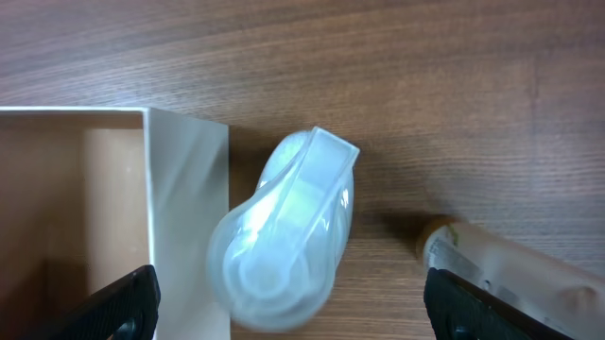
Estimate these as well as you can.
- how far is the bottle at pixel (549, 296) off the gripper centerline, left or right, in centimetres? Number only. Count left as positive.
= -8.7
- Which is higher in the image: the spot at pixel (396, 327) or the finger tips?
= the finger tips
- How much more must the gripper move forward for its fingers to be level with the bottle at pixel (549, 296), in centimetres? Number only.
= 0.6
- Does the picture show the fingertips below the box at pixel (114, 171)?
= yes
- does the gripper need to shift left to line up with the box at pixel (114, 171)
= yes
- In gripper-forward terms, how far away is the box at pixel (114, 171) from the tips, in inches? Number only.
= 6.7
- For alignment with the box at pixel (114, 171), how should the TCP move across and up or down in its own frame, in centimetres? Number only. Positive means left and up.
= 16.3, -4.2
